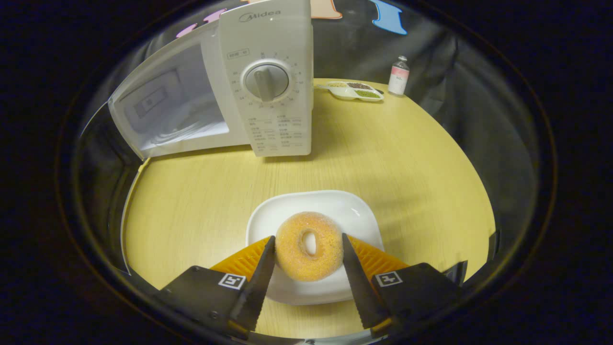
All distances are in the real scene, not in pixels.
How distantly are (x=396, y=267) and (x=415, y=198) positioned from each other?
13.4cm

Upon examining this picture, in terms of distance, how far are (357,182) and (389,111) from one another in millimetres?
265

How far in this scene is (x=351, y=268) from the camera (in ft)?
0.307

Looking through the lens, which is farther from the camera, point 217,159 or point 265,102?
point 217,159

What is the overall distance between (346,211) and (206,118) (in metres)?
0.302

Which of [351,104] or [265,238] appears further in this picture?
[351,104]

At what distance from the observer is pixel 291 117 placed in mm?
153

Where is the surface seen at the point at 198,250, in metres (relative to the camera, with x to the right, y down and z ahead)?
(-0.136, 0.105, 0.136)

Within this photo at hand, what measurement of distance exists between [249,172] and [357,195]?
14.8cm

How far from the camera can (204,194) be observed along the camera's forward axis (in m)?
0.186

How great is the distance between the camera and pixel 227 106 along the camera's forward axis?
162 mm

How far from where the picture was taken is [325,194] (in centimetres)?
17.3

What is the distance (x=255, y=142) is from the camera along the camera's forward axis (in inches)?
7.18

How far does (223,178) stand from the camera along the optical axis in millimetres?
201

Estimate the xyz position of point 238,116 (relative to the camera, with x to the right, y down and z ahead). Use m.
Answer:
(-0.093, -0.092, 0.178)

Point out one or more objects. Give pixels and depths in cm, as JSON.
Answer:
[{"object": "white plate", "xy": [354, 211], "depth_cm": 16.0}, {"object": "table", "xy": [407, 158], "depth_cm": 21.2}, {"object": "microwave oven", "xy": [268, 81], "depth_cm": 10.7}, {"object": "doughnut", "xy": [309, 247], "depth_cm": 12.9}]

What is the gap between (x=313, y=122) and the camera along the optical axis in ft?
0.889

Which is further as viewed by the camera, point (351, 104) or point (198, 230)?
point (351, 104)
